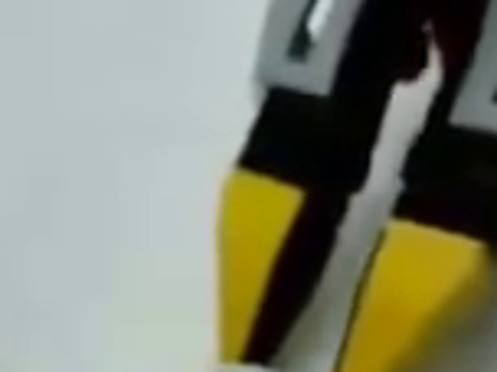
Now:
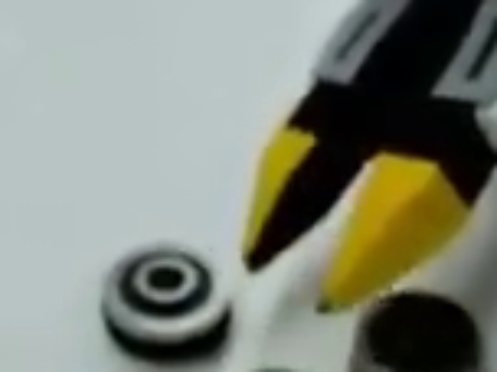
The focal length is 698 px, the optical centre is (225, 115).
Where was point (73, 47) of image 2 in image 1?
out of view
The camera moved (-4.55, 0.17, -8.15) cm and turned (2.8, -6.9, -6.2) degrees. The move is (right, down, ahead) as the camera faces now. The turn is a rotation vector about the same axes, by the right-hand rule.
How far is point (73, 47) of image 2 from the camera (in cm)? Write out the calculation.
Match in image 1: out of view, so can't triangulate
Estimated depth ~ 39.6 cm
